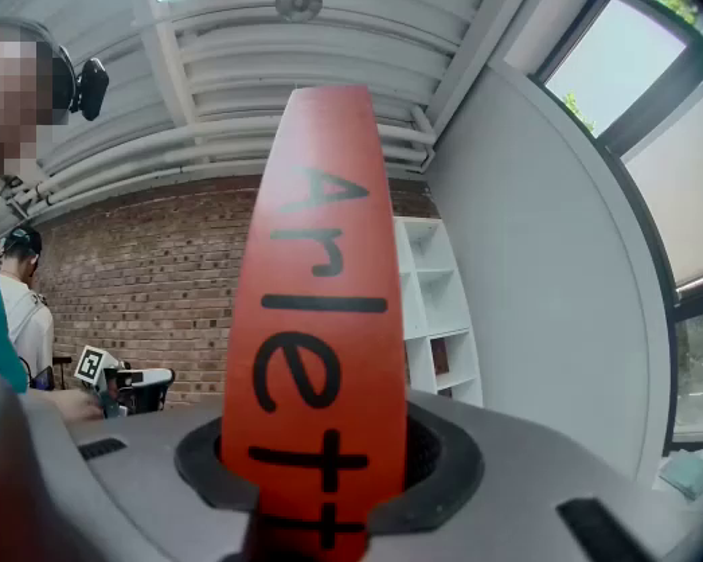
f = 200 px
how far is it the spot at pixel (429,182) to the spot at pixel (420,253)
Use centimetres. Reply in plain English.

Roughly 79.0 centimetres.

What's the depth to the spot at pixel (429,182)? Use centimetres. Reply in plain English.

167.9 centimetres, roughly.

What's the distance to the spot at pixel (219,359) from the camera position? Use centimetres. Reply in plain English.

Looks like 92.1 centimetres.

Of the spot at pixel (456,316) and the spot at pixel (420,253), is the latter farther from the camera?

Yes

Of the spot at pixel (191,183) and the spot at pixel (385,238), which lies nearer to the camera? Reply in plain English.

The spot at pixel (385,238), by the look of it.

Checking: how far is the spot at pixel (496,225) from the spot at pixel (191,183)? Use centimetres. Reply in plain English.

It's about 214.2 centimetres.

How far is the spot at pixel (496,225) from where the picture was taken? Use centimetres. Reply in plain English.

111.1 centimetres from the camera.

